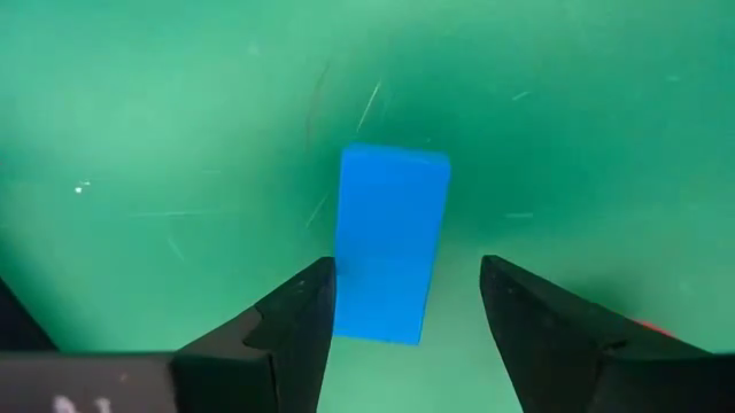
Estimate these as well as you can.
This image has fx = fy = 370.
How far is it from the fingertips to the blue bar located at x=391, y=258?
0.4 in
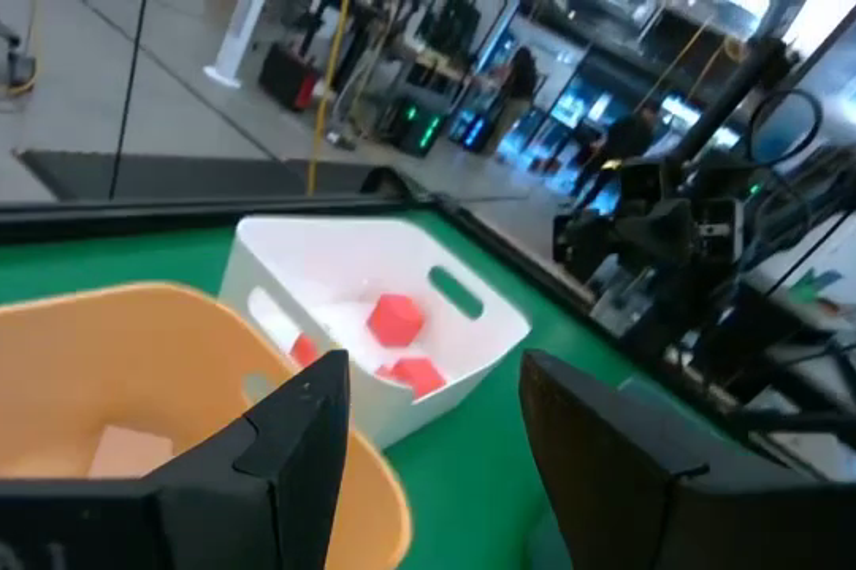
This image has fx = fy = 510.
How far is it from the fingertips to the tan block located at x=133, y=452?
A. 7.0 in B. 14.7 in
A.
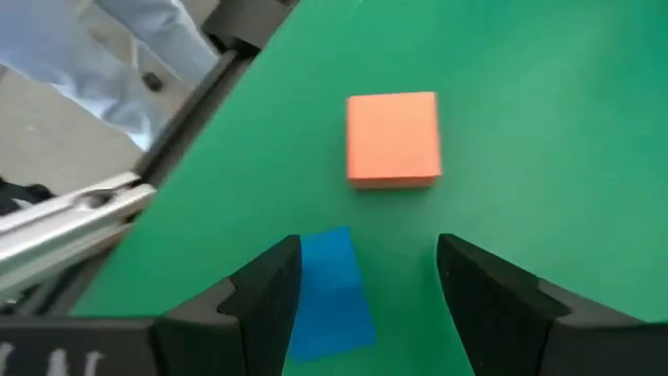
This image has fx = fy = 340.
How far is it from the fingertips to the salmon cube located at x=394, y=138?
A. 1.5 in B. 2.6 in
A.
